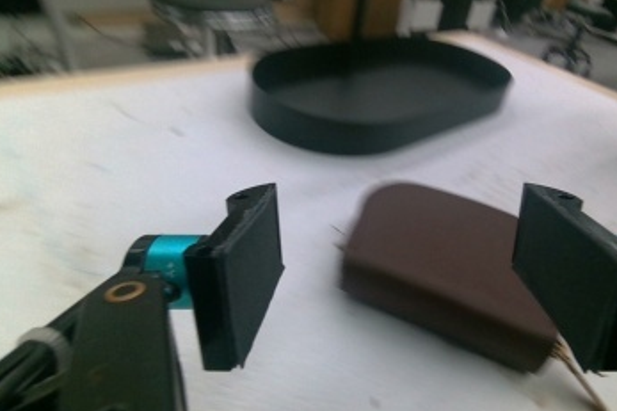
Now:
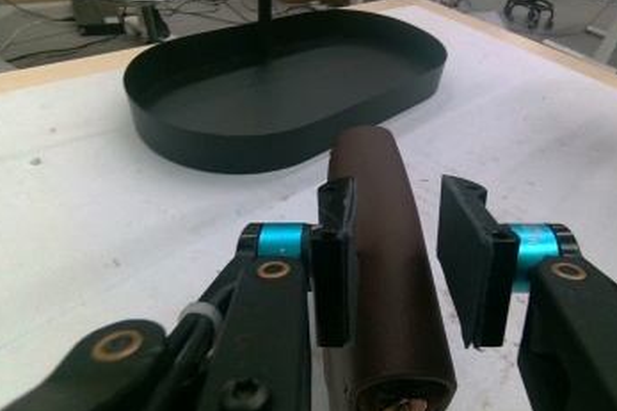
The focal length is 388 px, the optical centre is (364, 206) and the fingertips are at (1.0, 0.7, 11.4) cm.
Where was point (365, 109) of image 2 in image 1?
[441, 117]
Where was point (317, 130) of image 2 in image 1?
[404, 127]
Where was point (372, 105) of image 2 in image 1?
[447, 114]
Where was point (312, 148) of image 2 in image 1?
[398, 141]
